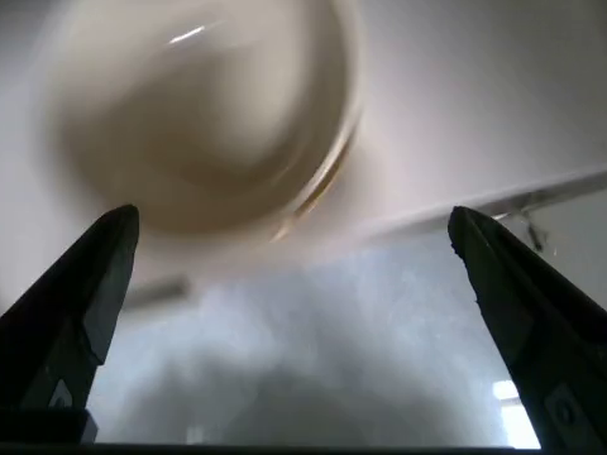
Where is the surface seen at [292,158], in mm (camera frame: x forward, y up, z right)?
(250, 42, -7)

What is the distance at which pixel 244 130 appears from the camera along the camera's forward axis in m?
0.26

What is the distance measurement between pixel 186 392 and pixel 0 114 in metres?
0.54

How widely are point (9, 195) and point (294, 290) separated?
43.8cm

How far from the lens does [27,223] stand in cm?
28.1

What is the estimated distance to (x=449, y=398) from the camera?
610mm

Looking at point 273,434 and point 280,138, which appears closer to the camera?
point 280,138

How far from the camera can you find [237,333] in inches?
26.30

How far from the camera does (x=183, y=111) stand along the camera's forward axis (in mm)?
265

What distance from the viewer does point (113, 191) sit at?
0.894 feet

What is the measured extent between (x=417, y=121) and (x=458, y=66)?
36 millimetres

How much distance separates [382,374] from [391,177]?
46.8 centimetres

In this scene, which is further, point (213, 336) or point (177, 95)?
point (213, 336)

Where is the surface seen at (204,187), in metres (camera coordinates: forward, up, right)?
(0.263, 0.026, -0.065)

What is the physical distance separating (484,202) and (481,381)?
1.528 feet

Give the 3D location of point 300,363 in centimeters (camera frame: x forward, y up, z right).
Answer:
(65.0, -21.4, -0.7)

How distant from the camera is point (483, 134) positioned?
22.7 cm

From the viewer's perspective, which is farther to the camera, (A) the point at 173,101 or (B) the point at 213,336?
(B) the point at 213,336

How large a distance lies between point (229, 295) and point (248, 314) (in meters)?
0.04

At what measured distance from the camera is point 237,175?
0.847ft

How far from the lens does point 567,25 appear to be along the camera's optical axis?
22.1 centimetres
